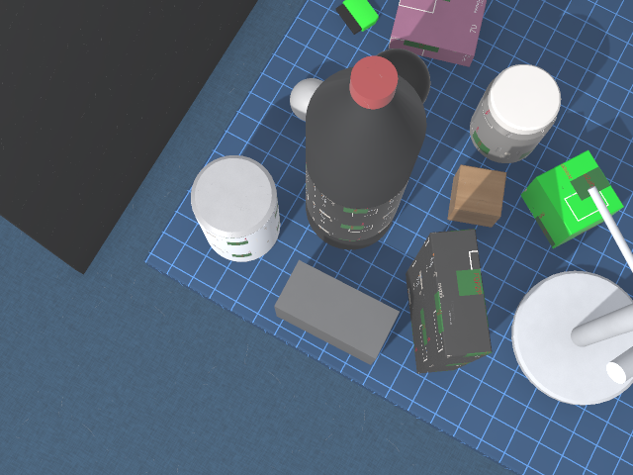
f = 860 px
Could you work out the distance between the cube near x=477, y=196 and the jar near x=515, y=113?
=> ~8.6 centimetres
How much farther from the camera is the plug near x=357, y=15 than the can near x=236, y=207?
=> ~15.2 centimetres
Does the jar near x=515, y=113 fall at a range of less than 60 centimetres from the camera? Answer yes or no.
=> no
